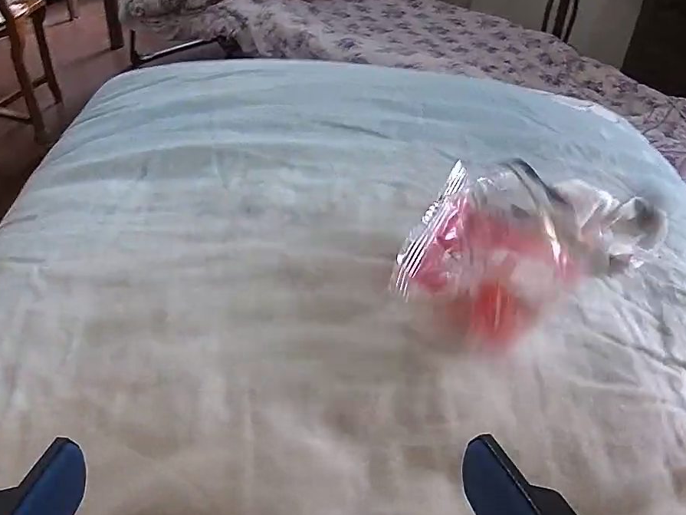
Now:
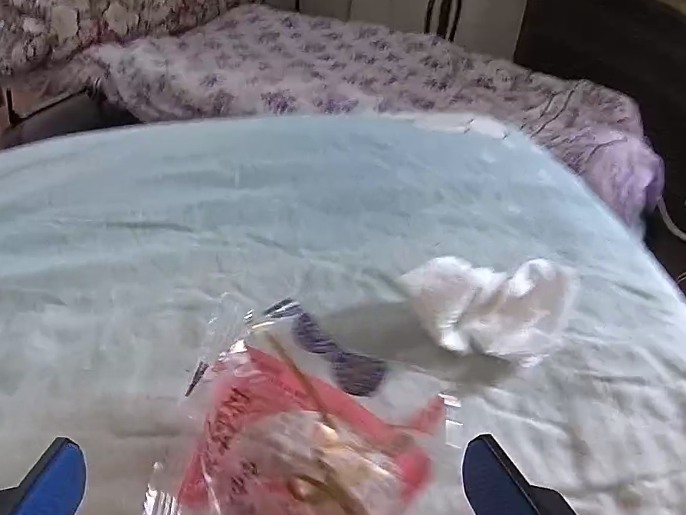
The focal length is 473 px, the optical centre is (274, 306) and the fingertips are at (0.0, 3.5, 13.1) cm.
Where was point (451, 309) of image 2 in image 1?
[585, 213]
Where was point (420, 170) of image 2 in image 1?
[554, 130]
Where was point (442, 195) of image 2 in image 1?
[571, 150]
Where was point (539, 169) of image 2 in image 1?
[643, 150]
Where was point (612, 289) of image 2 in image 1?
out of view
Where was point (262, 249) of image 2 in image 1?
[447, 159]
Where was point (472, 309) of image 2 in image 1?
[596, 219]
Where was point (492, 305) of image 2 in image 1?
[610, 220]
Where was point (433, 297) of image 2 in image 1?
[574, 201]
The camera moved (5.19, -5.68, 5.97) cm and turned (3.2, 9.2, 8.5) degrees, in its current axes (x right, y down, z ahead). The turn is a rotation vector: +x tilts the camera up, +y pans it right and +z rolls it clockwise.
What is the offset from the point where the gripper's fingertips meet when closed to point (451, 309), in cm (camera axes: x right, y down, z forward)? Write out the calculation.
Match in image 1: (585, 213)
Lens distortion: too large to triangulate
Depth by eye ≈ 16.1 cm
Right of the camera ≈ 6.3 cm
Down from the camera ≈ 0.1 cm
From the fingertips = (right, down, depth) - fingertips = (6.3, 0.1, 16.1) - (0.0, 3.5, 13.1) = (6.3, -3.4, 3.0) cm
Between the fingers? no
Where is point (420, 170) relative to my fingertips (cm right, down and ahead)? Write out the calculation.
Match in image 1: (554, 130)
Lens distortion: too large to triangulate
Depth by eye ≈ 25.9 cm
Right of the camera ≈ 8.5 cm
Down from the camera ≈ -8.0 cm
From the fingertips = (right, down, depth) - fingertips = (8.5, -8.0, 25.9) - (0.0, 3.5, 13.1) = (8.5, -11.5, 12.8) cm
Between the fingers? no
